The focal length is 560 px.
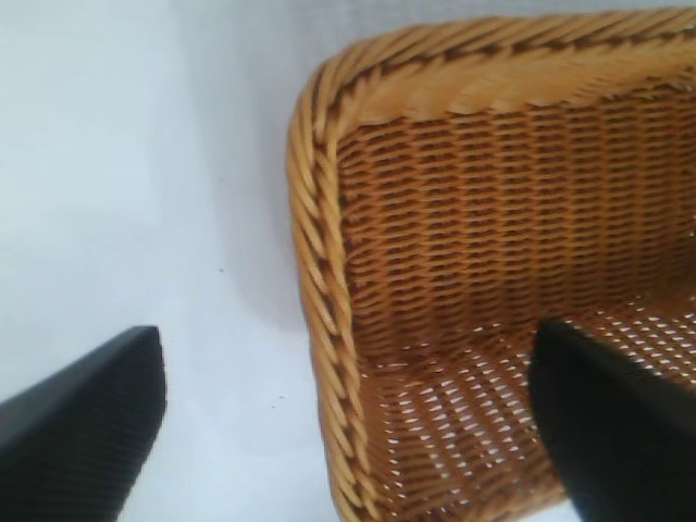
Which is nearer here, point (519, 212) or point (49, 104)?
point (49, 104)

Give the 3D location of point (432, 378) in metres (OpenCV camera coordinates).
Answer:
(0.039, 0.067, 0.283)

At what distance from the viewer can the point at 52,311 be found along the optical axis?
0.236 m

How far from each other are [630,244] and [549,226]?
0.058m

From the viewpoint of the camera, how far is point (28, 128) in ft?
0.714

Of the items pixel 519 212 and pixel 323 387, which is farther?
pixel 519 212

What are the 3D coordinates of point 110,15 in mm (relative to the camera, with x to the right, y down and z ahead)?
(-94, -89, 219)

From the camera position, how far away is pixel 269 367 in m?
0.276

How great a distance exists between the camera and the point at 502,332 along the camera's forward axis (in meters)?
0.304

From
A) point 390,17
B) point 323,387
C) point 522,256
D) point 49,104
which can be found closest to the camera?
point 323,387

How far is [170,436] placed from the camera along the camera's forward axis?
10.53 inches

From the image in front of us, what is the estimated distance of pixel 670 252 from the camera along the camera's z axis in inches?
13.02

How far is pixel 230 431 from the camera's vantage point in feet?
0.908

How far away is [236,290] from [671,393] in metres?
0.201

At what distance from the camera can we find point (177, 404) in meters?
0.265

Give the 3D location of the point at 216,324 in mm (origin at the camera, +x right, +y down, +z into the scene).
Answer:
(-64, 36, 262)

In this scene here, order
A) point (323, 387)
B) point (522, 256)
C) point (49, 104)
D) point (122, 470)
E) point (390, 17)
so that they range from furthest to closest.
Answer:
point (522, 256), point (390, 17), point (49, 104), point (323, 387), point (122, 470)

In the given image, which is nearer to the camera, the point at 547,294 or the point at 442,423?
the point at 442,423

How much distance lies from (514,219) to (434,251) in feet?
0.153

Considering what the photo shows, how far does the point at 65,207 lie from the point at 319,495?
0.639 feet

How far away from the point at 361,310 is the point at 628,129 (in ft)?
0.560

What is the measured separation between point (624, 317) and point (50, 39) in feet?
1.034

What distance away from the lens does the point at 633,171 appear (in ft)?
1.007
